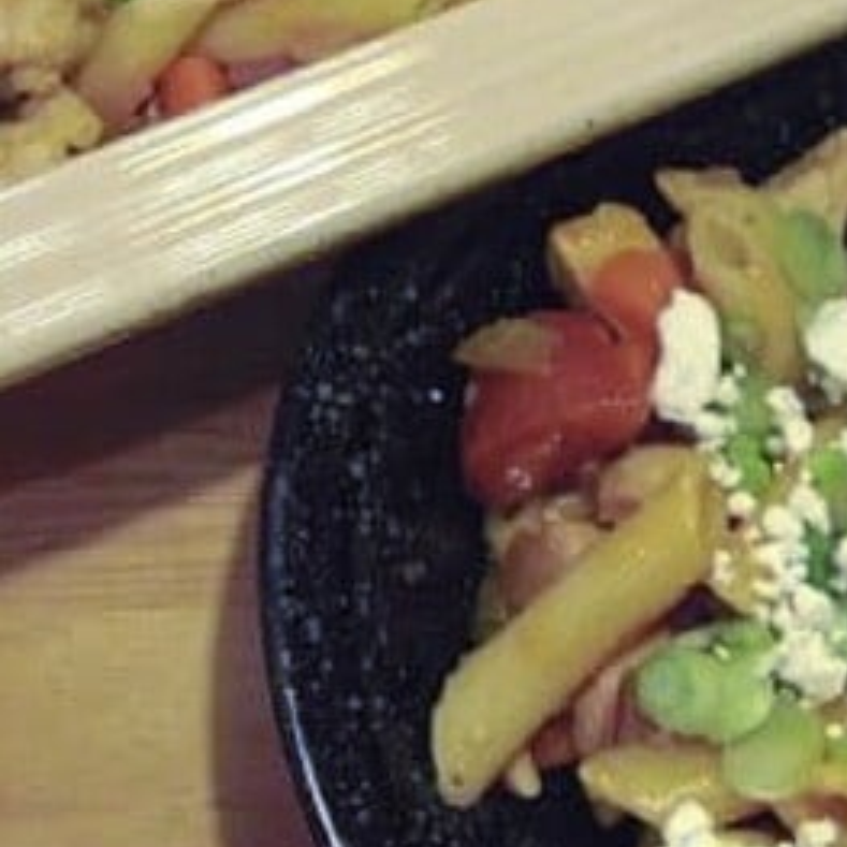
Guess how far the spot at pixel (8, 339) is from the lens. Measure in centimetres. 55.6
Say the depth of the diced tomato located at (555, 410). Measure in centimetres. 58.0
Give me the range from the camera to the penne pasta located at (568, 636). Measure in centimetres. 56.3
So how far is the penne pasta located at (568, 636) from the diced tomato located at (555, 410) in centimetres? 3.1
How far is the spot at pixel (56, 233) from me, looking through this camera in centimetres? 56.2
how far is it the spot at pixel (165, 687) to the spot at pixel (8, 339)
Measure in centimetres. 6.4
So how far away from us is the spot at pixel (336, 413) in this picture in centimetres? 57.6
is the spot at pixel (165, 687) further away than 100cm from cam No
